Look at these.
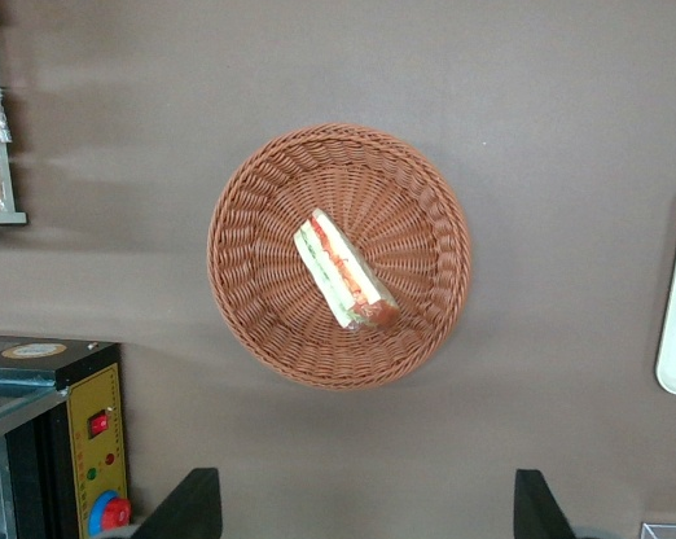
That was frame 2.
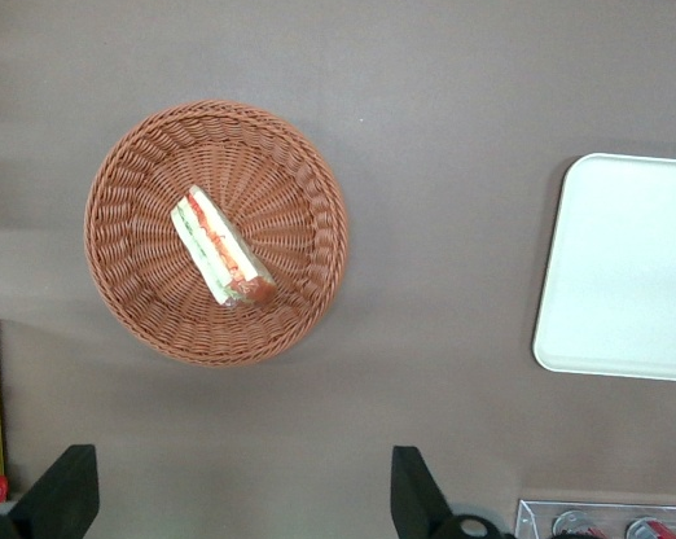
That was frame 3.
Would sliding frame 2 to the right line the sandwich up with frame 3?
no
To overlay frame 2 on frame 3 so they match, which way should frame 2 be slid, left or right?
left
